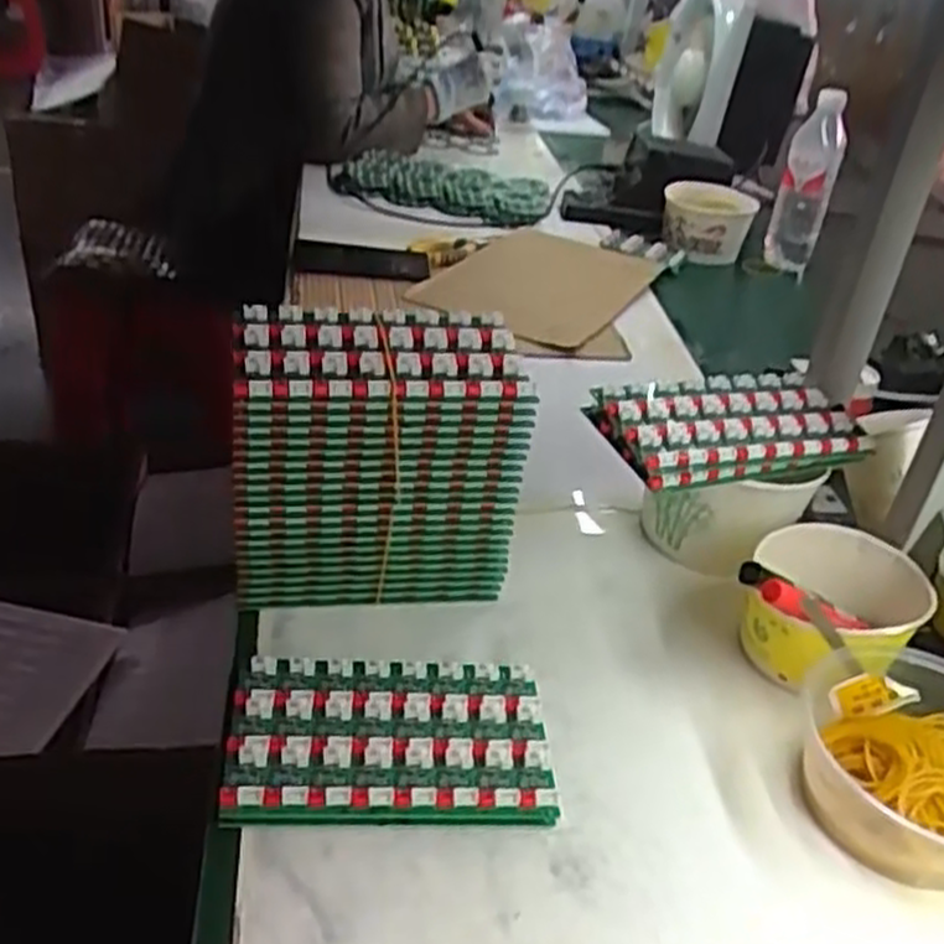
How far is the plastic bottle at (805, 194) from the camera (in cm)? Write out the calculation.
Endpoints: (837, 88), (780, 271)
True size ≈ 25.8 cm
Size in pixels = √((837 - 780)² + (271 - 88)²) = 192 px
Focal length ≈ 960 px
Depth = focal length × true size / size in pixels = 960 × 25.8 / 192 = 129.0 cm
